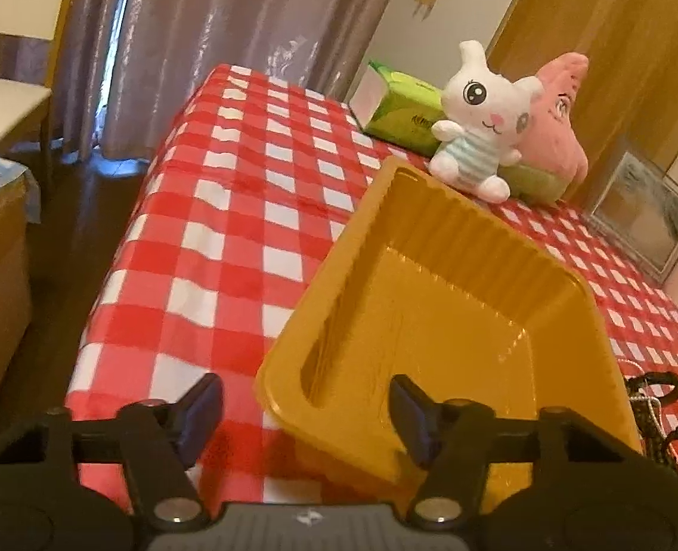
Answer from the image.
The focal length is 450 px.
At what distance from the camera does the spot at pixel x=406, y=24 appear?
98.6 cm.
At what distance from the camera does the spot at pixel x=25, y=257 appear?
78.2 cm.
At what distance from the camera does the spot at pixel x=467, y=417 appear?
9.5 cm.
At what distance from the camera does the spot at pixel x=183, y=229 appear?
27.3 cm.
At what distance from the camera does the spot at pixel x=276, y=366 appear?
14.6 cm.
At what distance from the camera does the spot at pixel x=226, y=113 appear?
43.0 cm.
